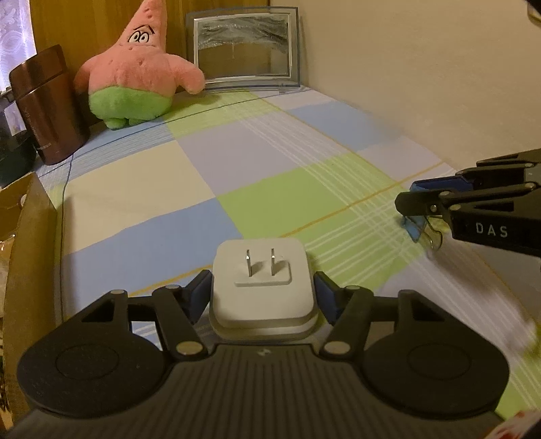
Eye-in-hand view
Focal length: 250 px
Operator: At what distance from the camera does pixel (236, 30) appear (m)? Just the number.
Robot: 0.377
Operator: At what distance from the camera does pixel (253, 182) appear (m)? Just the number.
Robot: 0.248
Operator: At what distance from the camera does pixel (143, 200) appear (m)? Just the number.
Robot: 0.235
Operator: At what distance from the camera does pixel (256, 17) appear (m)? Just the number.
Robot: 0.364
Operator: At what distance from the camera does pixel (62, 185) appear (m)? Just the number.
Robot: 0.264
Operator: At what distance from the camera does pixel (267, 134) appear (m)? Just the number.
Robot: 0.316
